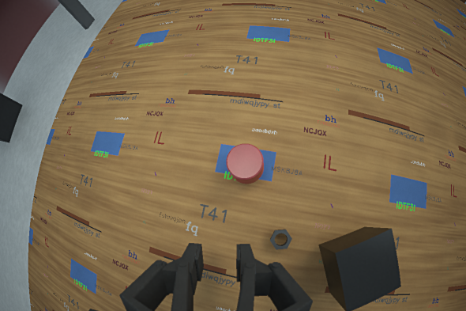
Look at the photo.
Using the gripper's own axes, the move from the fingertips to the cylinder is 19 mm right, 57 mm up and 41 mm forward.
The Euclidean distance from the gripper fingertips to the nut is 57 mm.
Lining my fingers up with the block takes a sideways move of 96 mm right.
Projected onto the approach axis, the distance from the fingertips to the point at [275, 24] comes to 144 mm.
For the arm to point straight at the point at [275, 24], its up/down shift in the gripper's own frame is 223 mm up.
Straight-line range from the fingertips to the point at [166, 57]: 243 mm.
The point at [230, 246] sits 37 mm from the gripper's fingertips.
